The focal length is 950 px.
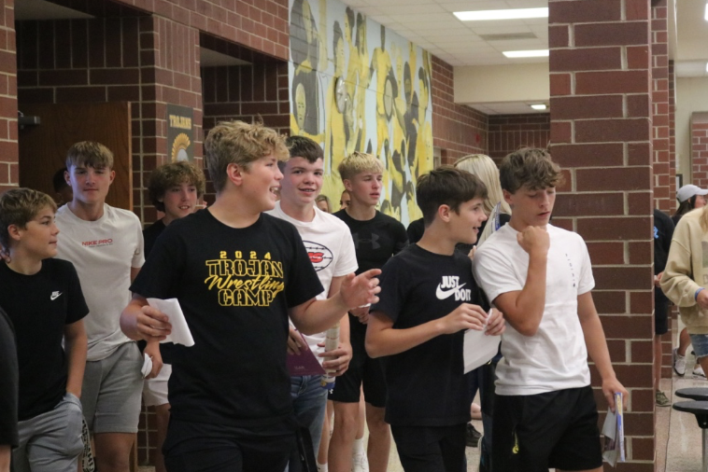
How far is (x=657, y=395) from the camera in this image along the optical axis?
7711mm

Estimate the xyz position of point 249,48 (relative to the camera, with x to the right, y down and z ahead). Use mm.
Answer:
(-850, -1529, 7797)

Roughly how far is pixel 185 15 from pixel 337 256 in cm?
325

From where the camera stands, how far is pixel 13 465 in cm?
354

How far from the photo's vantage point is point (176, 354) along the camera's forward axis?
108 inches

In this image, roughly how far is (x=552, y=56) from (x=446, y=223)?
177 cm

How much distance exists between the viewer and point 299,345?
10.9 feet

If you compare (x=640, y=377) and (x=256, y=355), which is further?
(x=640, y=377)

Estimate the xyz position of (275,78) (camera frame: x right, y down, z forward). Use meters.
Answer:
(-0.71, -1.41, 8.55)

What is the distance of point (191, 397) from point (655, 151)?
25.8ft

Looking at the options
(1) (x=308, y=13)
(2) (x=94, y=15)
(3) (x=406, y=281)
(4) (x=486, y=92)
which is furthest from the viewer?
(4) (x=486, y=92)

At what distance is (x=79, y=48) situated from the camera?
20.6 feet

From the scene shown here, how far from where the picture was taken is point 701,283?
479cm

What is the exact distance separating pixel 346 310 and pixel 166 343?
53 cm

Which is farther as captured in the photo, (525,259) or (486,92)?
(486,92)

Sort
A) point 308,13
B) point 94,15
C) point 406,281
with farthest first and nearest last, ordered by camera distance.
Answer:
point 308,13 > point 94,15 > point 406,281

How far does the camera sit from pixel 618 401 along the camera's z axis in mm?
3364

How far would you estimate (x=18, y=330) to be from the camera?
140 inches

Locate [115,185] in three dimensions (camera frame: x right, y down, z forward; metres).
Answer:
(-1.53, -0.33, 6.14)

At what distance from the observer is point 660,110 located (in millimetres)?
9212

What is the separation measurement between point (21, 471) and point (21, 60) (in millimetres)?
3595

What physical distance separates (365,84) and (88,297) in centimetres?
713
